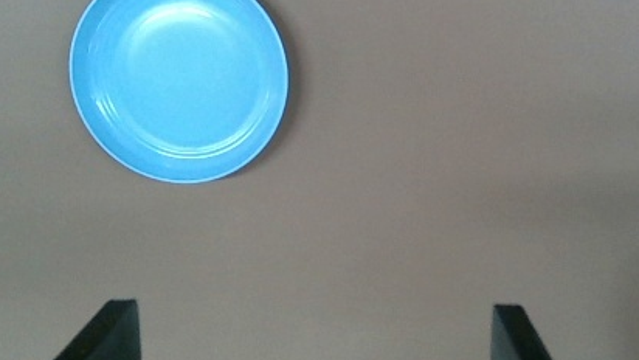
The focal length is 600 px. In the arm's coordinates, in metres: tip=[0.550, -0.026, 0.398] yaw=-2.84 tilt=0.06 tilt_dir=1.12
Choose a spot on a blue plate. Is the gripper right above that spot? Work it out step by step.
Blue plate: at (179, 75)
Where the gripper would land: (363, 94)
Offset right in the image ~ -0.171 m
Offset up in the image ~ 0.020 m
Image right, in the arm's axes = (cos(yaw), sin(yaw)) = (cos(-2.84), sin(-2.84)) = (-0.955, -0.297)
Image up, in the arm's axes = (-sin(yaw), cos(yaw)) = (0.297, -0.955)
Move = offset right * image right + offset up * image up = -0.171 * (-0.955, -0.297) + 0.020 * (0.297, -0.955) = (0.169, 0.032) m
Goal = tip + move = (0.550, -0.026) + (0.169, 0.032) = (0.719, 0.006) m
Length of the move = sqrt(0.169**2 + 0.032**2) = 0.172 m
Lined up (within 0.02 m)? 0.172 >= 0.02, so no
